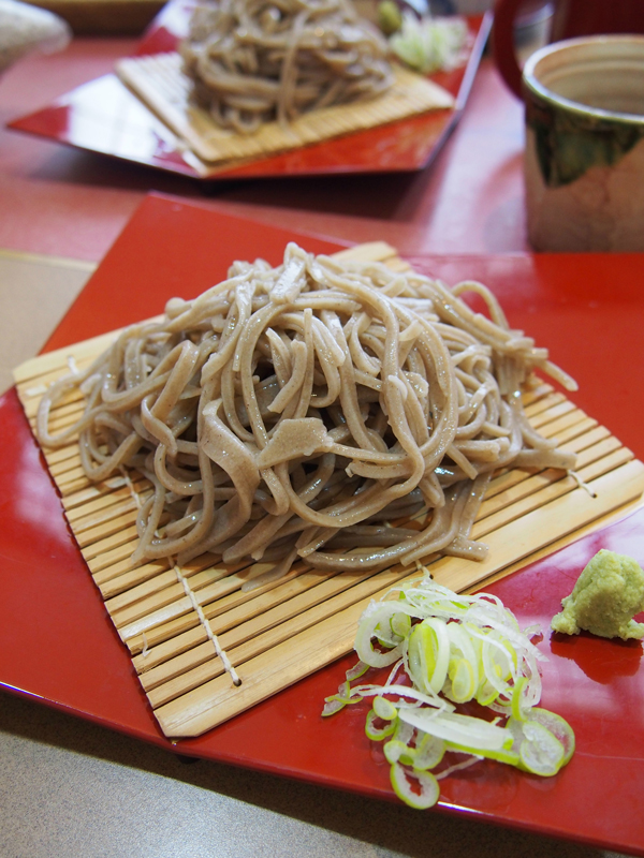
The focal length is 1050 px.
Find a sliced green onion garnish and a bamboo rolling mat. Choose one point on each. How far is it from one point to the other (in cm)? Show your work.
Sliced green onion garnish: pixel (449, 679), depth ≈ 27.9 cm
Bamboo rolling mat: pixel (267, 137), depth ≈ 53.7 cm
Offset across the image ≈ 22.3 cm
Depth offset = 53.7 - 27.9 = 25.8 cm
Distance = √(offset across the image² + depth offset²) = √(22.3² + 25.8²) = 34.1 cm
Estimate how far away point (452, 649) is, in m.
0.28
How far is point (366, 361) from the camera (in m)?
0.32
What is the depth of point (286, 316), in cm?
32.5
